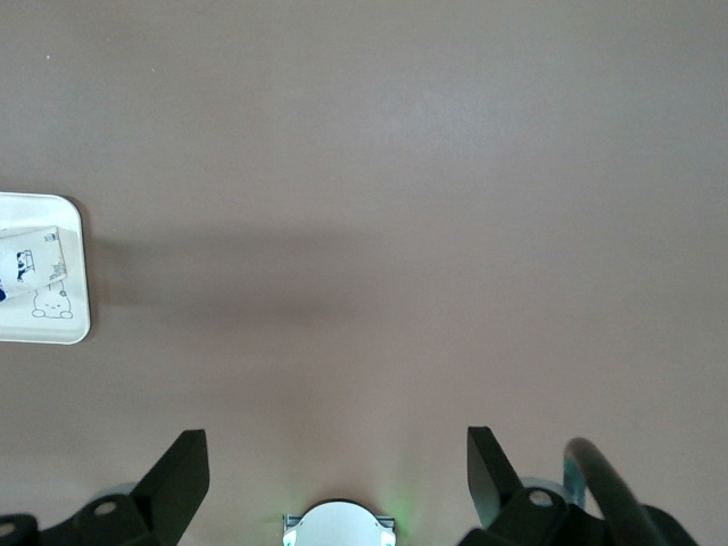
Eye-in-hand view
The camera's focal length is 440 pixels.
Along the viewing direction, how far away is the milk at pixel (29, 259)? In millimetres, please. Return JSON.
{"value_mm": 556}

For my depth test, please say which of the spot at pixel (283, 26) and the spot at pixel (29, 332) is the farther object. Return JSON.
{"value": "spot at pixel (29, 332)"}

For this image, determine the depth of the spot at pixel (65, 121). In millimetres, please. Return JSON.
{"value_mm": 583}

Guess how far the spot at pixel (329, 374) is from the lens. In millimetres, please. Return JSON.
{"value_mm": 667}

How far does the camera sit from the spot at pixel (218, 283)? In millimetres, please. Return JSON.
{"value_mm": 634}

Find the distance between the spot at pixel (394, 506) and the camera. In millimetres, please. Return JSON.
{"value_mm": 724}

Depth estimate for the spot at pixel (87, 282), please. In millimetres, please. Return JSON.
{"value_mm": 634}

